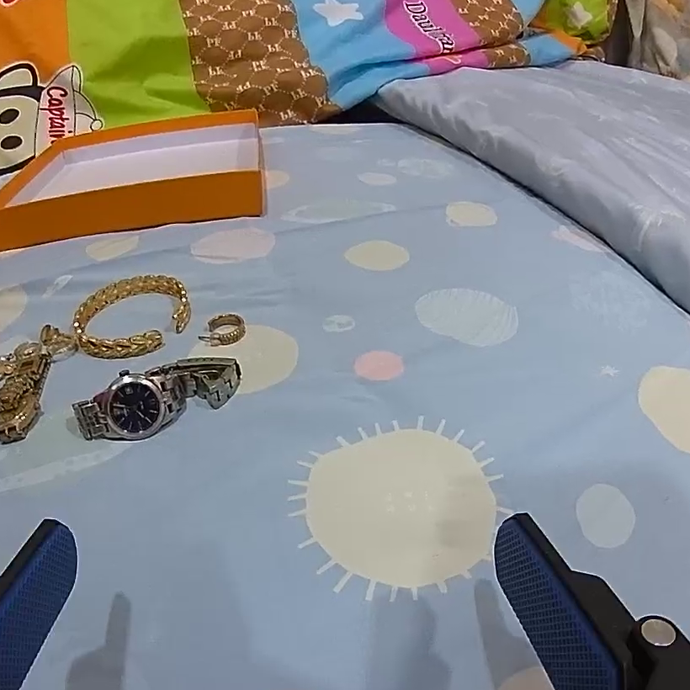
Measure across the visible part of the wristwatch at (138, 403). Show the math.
Real span ≈ 6.5 cm
Edge pixels: (75, 416), (239, 384)
Span in pixels = √((239 - 75)² + (416 - 384)²) = 167 px
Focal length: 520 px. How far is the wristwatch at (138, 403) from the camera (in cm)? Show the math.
Depth = focal length × real span / span in pixels = 520 × 6.5 / 167 = 20.2 cm
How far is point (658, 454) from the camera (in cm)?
16.3
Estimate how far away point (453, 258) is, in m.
0.27
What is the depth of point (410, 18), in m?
0.59
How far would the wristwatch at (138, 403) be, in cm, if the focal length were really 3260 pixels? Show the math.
Depth = focal length × real span / span in pixels = 3260 × 6.5 / 167 = 126.9 cm
